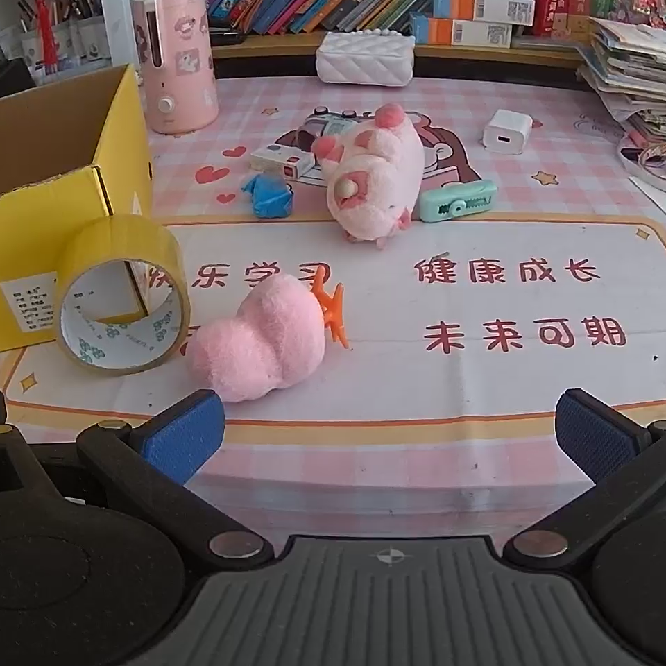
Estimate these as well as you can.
Query: Which side of the pink plush pig, right or left from the camera's view, is nearer to the white charger for a hand to reach in?
A: left
B: right
Result: B
Query: If this photo were flipped top-to-bottom, which side of the pink plush chick would the white charger be on: right or left?
A: left
B: right
Result: B
Query: If the photo were rotated 180 degrees, would the pink cylinder seen at (174, 57) be to the left or right of the mint green gadget?
A: left
B: right
Result: B
Query: After rotating the image a quarter turn to the right, would the mint green gadget sit below or above the pink cylinder seen at (174, 57)?
A: below
B: above
Result: A
Query: Which side of the pink plush chick is the pink plush pig on, left or right?
A: right
B: left
Result: A
Query: A list sorted from nearest to farthest from the camera puts the white charger before the pink plush chick. Is that order correct or wrong?
A: wrong
B: correct
Result: A
